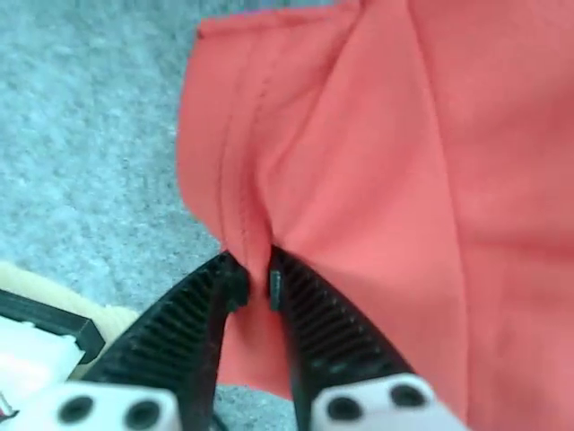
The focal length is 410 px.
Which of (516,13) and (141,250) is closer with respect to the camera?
(516,13)

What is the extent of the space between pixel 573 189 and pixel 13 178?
0.14 metres

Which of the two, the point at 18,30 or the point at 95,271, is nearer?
the point at 18,30

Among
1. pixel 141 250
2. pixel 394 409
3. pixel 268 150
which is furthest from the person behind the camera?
pixel 141 250

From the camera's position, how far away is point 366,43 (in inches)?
3.22

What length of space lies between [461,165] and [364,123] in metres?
0.02

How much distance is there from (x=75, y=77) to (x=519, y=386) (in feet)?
0.47

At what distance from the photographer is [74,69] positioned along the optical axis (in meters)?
0.09

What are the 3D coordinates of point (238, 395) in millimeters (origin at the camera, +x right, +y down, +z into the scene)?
(-17, 71, 156)

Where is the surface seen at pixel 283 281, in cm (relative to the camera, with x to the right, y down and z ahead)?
(0.0, 1.9, 10.9)

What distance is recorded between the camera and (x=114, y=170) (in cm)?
10.7

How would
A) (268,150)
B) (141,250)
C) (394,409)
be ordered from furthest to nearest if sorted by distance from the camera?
(141,250), (268,150), (394,409)

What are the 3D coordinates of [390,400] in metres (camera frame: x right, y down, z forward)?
(0.020, 0.035, 0.075)

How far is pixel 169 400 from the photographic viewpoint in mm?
74

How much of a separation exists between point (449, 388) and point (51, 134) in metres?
0.13

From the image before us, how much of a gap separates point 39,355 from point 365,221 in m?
0.12

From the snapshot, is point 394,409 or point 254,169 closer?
point 394,409

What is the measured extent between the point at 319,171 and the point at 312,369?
1.71 inches

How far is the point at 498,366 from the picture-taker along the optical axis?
0.12 m

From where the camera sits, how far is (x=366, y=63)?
0.08 meters

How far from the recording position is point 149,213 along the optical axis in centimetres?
11.4

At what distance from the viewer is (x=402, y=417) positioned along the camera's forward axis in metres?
0.07

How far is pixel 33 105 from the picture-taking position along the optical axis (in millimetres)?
100
